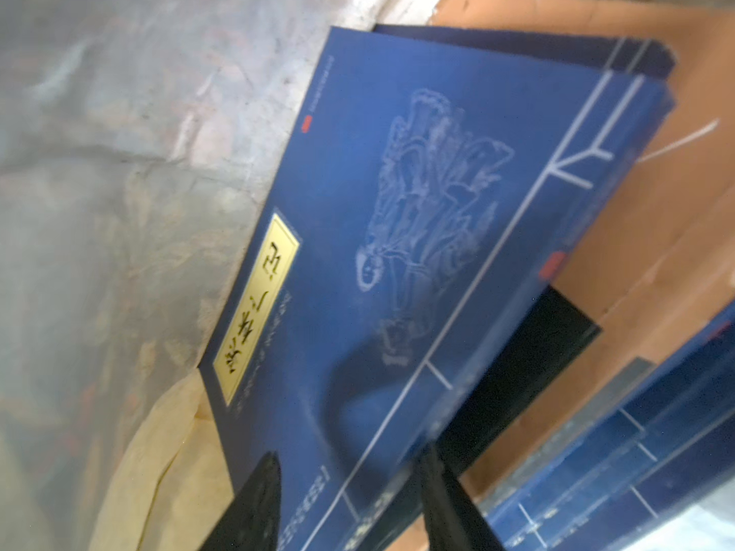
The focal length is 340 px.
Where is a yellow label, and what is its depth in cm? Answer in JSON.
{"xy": [280, 244], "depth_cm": 15.6}
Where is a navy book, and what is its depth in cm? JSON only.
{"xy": [460, 155], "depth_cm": 9.3}
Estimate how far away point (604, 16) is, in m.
0.087
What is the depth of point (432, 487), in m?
0.085
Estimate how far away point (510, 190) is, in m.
0.081
